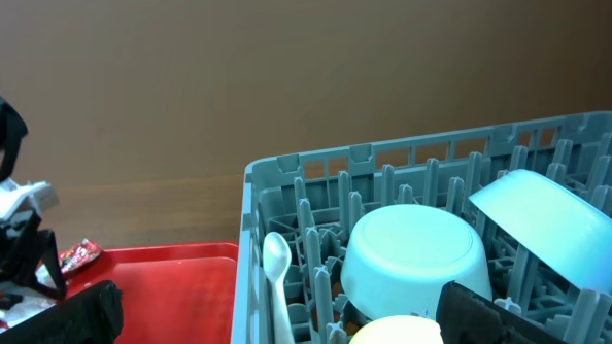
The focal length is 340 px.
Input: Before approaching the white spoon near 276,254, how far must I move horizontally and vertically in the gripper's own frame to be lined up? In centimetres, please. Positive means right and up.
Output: (-0.4, -13.3)
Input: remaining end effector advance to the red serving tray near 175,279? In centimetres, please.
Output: 23.4
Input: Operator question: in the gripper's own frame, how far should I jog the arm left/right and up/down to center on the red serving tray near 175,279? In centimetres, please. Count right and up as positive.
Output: (-12.4, -20.5)
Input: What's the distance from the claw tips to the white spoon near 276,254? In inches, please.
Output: 9.2
